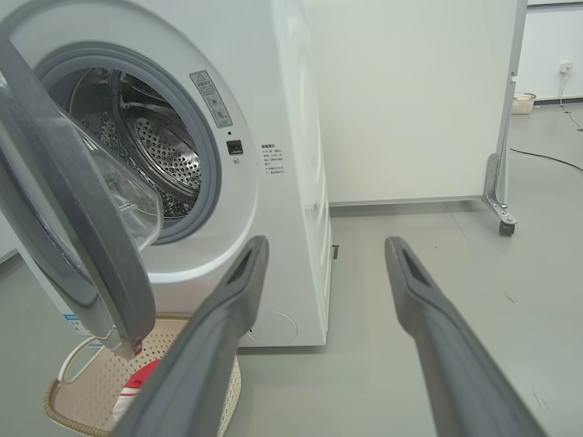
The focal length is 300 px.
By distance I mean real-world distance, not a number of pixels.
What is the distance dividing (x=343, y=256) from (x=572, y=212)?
2.899 feet

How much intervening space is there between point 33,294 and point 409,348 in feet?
4.276

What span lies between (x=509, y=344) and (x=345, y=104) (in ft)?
2.698

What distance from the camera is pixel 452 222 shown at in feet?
3.596

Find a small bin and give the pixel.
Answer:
(525, 103)

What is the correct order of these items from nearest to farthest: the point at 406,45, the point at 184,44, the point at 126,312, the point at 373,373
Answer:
the point at 126,312, the point at 184,44, the point at 373,373, the point at 406,45

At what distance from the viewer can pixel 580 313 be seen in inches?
24.25

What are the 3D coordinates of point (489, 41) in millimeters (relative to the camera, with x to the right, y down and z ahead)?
(549, -494, 803)

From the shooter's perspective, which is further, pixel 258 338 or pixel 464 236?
pixel 464 236

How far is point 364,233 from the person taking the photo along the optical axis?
1131mm

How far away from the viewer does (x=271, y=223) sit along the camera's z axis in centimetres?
52.4

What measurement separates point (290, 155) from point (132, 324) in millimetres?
307

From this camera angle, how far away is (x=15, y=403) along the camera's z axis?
67.4 cm

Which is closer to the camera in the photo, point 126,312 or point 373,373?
point 126,312

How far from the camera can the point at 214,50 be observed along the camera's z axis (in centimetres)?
40.5

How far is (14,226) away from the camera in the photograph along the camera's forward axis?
21.32 inches

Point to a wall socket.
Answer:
[563, 67]

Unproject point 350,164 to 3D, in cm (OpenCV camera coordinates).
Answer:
(21.3, -19.9, 109.5)

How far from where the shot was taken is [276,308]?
24.32 inches

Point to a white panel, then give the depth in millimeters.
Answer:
(412,91), 929 millimeters
